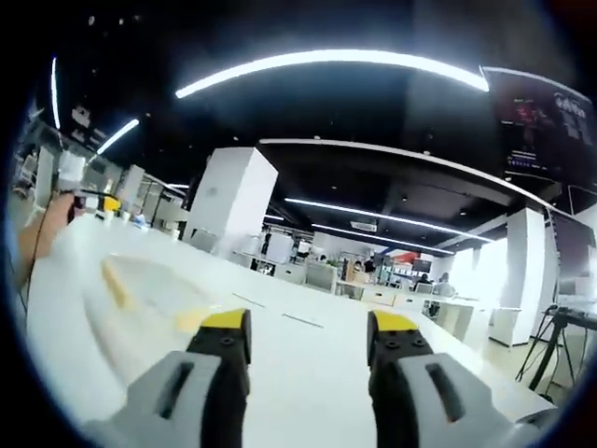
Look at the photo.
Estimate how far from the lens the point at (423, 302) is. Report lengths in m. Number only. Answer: 2.00
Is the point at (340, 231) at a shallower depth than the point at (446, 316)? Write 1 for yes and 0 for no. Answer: 0
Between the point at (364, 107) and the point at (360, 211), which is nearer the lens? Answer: point at (364, 107)
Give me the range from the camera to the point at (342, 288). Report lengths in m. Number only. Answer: 2.50
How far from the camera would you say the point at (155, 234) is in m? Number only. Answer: 1.17
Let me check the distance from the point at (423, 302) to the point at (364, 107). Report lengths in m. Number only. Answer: 2.60
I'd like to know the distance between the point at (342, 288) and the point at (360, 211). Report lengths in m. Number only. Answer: 2.81
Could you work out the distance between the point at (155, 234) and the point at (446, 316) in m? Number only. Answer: 3.92
